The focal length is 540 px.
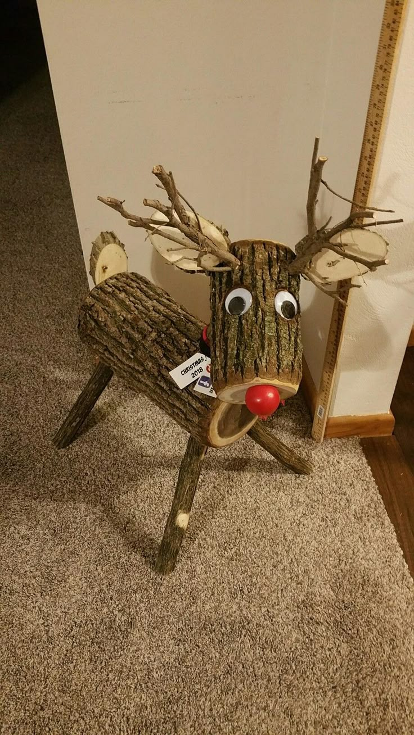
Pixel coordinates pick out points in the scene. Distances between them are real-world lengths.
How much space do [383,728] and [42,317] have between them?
1.37 metres

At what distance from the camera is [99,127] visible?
1.18 m

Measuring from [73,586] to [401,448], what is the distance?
83 centimetres

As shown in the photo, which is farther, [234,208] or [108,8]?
[234,208]

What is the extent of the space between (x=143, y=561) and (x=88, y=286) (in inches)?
38.7

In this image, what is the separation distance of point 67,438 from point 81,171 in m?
0.63

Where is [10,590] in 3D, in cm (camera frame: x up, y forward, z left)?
(-44, 108, 39)

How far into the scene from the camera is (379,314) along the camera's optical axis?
1129mm

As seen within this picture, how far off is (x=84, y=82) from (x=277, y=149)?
1.44ft

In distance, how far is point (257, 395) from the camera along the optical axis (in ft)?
2.64

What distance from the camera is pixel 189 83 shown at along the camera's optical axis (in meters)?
1.14

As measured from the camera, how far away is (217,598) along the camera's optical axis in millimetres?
1063

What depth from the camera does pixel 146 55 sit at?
3.61ft

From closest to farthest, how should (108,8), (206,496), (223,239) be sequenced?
(223,239)
(108,8)
(206,496)

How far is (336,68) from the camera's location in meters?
1.05

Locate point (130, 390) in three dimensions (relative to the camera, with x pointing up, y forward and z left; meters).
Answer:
(-0.06, 1.50, 0.21)

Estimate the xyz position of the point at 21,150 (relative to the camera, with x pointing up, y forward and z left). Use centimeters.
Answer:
(100, 250, 86)

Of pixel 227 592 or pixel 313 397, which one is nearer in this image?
pixel 227 592

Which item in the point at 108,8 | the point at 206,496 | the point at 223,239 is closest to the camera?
the point at 223,239

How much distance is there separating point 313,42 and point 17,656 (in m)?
1.31

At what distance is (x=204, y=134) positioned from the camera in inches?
47.7

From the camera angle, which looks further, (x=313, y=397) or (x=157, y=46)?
(x=313, y=397)

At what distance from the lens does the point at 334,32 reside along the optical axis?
1057mm
